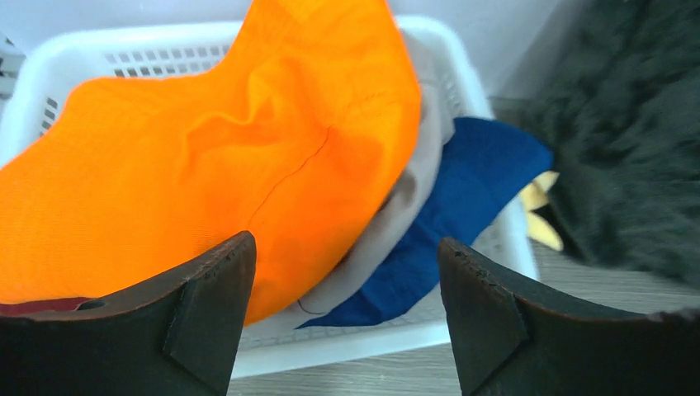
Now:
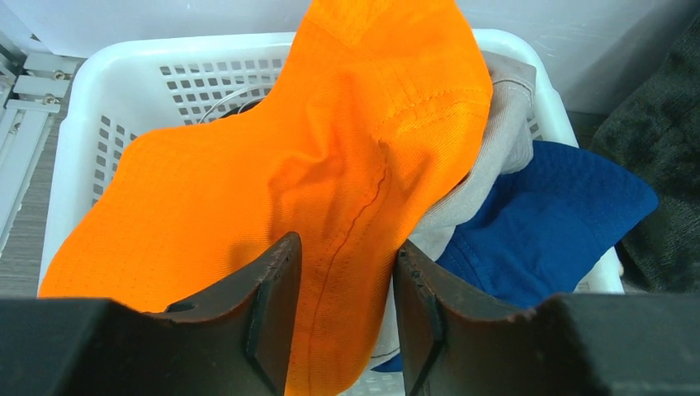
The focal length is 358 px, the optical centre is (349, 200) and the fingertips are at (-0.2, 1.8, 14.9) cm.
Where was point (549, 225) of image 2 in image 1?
[448, 184]
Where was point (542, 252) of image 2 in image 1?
[439, 209]
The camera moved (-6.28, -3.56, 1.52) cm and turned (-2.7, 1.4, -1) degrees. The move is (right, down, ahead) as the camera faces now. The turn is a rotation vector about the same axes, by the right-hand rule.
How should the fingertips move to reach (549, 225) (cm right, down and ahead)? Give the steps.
In image 1: (448, 184)
Lens distortion: small
Corrected for the turn = (448, 184) rotated by (2.7, -1.4, 1) degrees = (439, 169)
Disparity in x = 439 - 549 = -110 px
Pixels from centre = 439 - 349 = 90 px
Depth = (focal length * move right - pixels from centre * move ahead) / disparity = (358 * (-6.28) - 90 * 1.52) / (-110) = (-2248.24 - 136.8) / (-110) = -2385.04 / (-110) = 21.7 cm
Right of the camera = (x - centre x) * depth / focal length = (549 - 349) * 21.7 / 358 = 12.1 cm
Down from the camera = (y - centre y) * depth / focal length = (225 - 200) * 21.7 / 358 = 1.5 cm
From the fingertips = (right, down, depth) - fingertips = (12.1, 1.5, 21.7) - (-0.2, 1.8, 14.9) = (12.3, -0.3, 6.8) cm
Between the fingers? no
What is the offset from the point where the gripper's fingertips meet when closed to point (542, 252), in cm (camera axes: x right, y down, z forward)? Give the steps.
In image 1: (439, 209)
Lens distortion: small
Corrected for the turn = (439, 209) rotated by (2.7, -1.4, 1) degrees = (430, 194)
Disparity in x = 430 - 542 = -112 px
Pixels from centre = 430 - 349 = 81 px
Depth = (focal length * move right - pixels from centre * move ahead) / disparity = (358 * (-6.28) - 81 * 1.52) / (-112) = (-2248.24 - 123.12) / (-112) = -2371.36 / (-112) = 21.2 cm
Right of the camera = (x - centre x) * depth / focal length = (542 - 349) * 21.2 / 358 = 11.4 cm
Down from the camera = (y - centre y) * depth / focal length = (252 - 200) * 21.2 / 358 = 3.1 cm
From the fingertips = (right, down, depth) - fingertips = (11.4, 3.1, 21.2) - (-0.2, 1.8, 14.9) = (11.6, 1.3, 6.3) cm
Between the fingers? no
